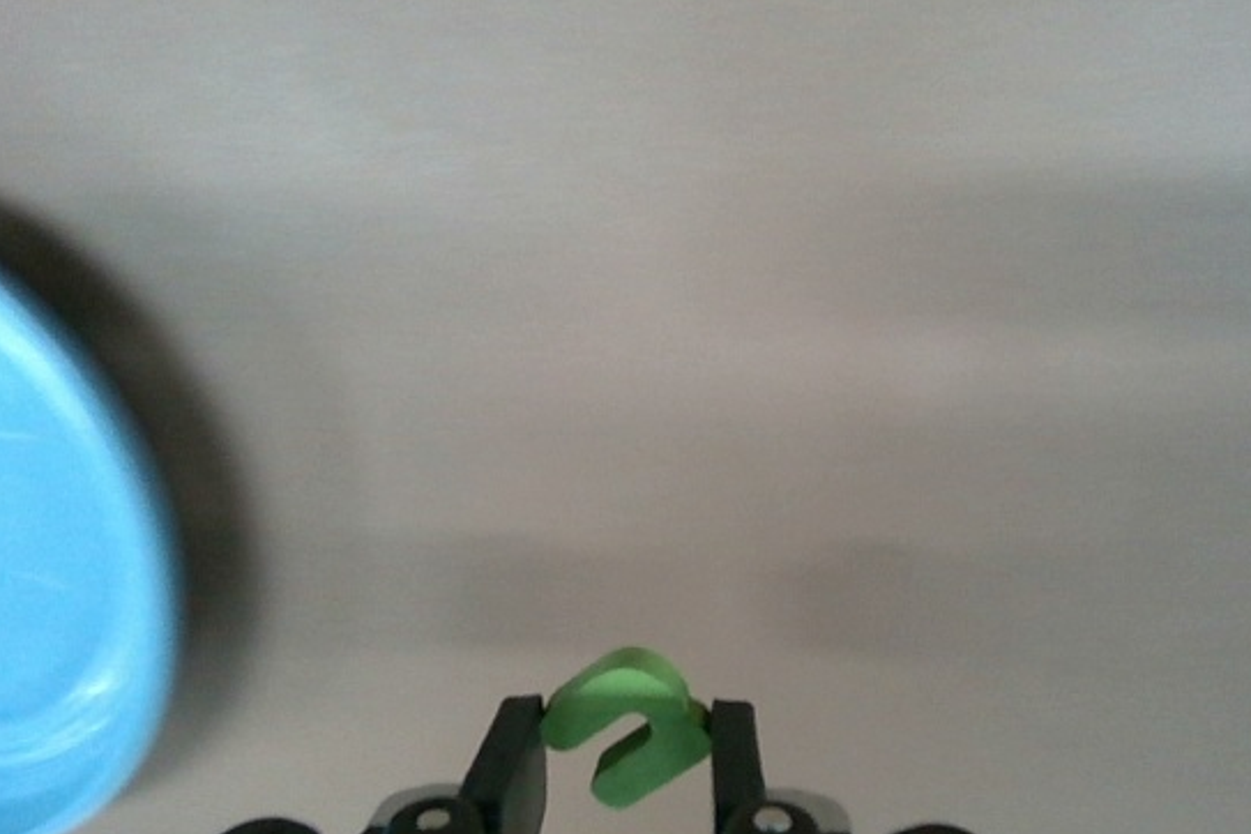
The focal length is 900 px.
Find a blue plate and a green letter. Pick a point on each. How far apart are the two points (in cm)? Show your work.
Blue plate: pixel (31, 641), depth ~ 25.6 cm
Green letter: pixel (616, 694), depth ~ 14.8 cm
Difference across the image ~ 17.8 cm
Depth difference = 25.6 - 14.8 = 10.8 cm
Distance = sqrt(difference across the image**2 + depth difference**2) = sqrt(17.8**2 + 10.8**2) = 20.8 cm
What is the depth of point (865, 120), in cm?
19.8
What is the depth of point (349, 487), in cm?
23.7
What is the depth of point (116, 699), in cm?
24.8
